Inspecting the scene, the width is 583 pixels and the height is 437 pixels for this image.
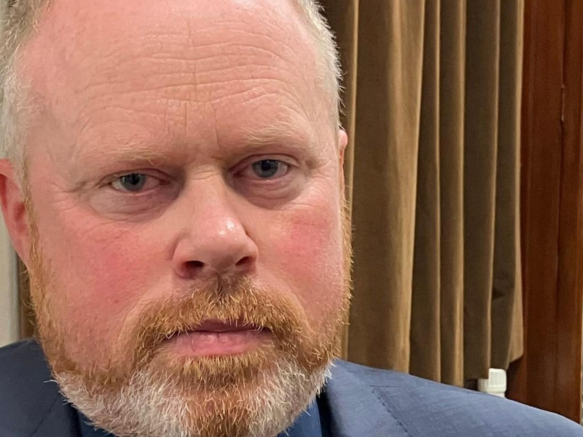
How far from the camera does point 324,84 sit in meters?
1.07

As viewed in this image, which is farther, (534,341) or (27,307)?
(534,341)

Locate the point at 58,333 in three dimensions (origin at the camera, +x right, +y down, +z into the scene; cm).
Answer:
(-21, 10, 102)

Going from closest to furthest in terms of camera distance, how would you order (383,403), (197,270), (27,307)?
(197,270) < (383,403) < (27,307)

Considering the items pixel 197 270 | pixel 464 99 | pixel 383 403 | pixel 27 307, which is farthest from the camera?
pixel 464 99

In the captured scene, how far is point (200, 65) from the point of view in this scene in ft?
3.16

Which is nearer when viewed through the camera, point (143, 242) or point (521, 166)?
point (143, 242)

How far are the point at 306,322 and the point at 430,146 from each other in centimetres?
113

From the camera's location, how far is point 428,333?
210cm

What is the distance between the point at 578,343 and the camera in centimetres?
245

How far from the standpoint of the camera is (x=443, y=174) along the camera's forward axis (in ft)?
7.13

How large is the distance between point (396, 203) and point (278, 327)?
3.10 feet

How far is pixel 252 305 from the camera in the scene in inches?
37.5

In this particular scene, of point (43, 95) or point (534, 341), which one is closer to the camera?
point (43, 95)

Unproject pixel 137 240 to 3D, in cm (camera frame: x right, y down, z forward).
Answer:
(-13, 2, 95)

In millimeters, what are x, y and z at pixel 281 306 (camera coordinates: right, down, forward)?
(-9, 74, 971)

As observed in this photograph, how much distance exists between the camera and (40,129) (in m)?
1.01

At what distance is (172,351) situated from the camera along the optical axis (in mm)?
948

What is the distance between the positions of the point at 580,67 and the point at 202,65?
1.58 metres

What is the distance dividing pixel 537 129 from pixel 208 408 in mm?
1608

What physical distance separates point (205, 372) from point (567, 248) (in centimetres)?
162

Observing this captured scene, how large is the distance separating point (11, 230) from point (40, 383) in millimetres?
151

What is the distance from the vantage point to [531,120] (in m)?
2.42
